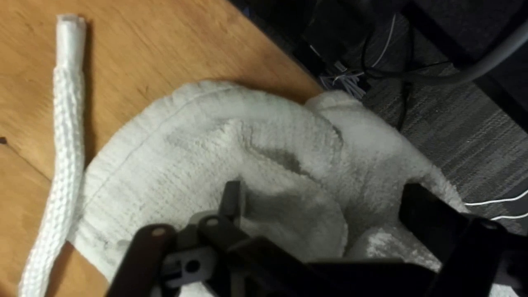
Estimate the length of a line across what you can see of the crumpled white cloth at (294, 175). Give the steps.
True size: about 19.3 cm
Endpoints: (85, 182), (441, 171)
Size in the image = sqrt((441 - 85)^2 + (182 - 171)^2) = 356 px
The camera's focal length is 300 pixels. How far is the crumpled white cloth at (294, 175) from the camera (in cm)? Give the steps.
Distance = focal length * true size / size in the image = 300 * 19.3 / 356 = 16.3 cm
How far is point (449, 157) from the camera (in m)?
1.122
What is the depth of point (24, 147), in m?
0.175
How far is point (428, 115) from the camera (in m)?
1.090
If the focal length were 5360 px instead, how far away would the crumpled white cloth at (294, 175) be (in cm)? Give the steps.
Distance = focal length * true size / size in the image = 5360 * 19.3 / 356 = 290.6 cm
